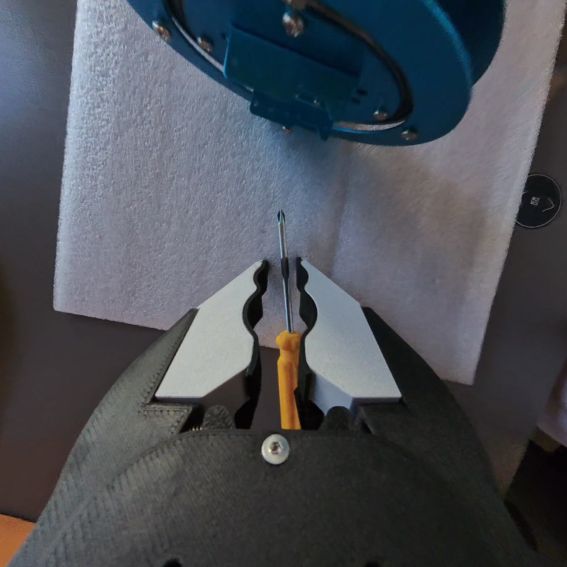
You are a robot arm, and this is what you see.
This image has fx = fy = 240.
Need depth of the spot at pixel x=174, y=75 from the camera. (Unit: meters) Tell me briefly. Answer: Around 0.143 m.
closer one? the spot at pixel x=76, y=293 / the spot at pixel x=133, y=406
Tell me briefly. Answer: Going with the spot at pixel x=133, y=406.
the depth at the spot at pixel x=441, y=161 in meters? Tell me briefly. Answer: About 0.149 m from the camera.
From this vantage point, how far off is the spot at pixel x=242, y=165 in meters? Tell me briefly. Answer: 0.148 m from the camera.
